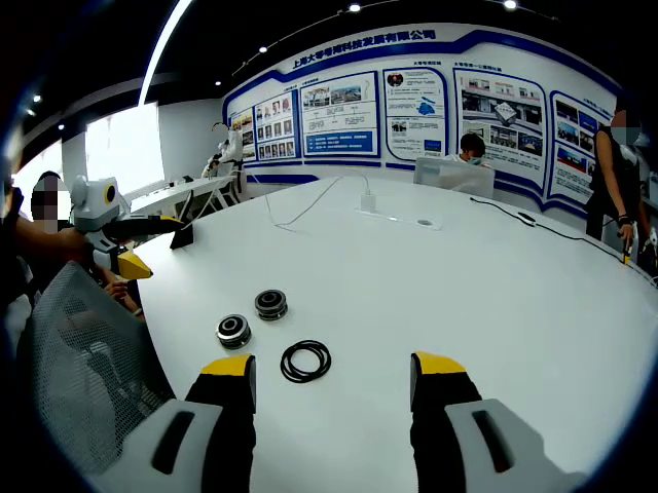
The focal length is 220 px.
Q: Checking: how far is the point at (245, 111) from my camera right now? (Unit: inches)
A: 121.2
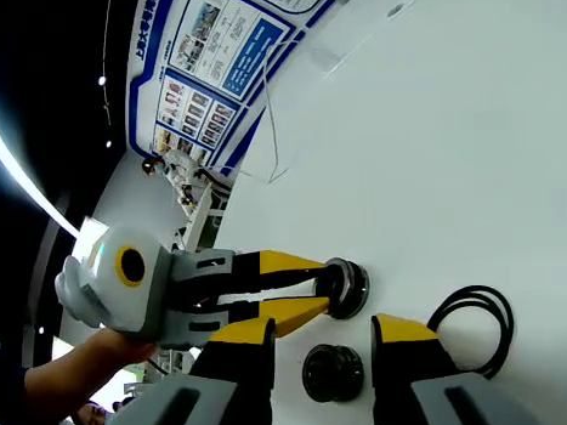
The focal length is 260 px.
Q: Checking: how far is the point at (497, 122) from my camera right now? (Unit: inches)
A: 4.3
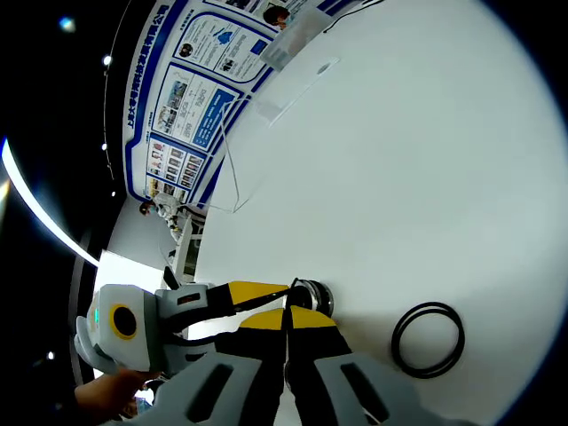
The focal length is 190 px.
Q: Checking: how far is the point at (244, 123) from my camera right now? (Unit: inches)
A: 34.8
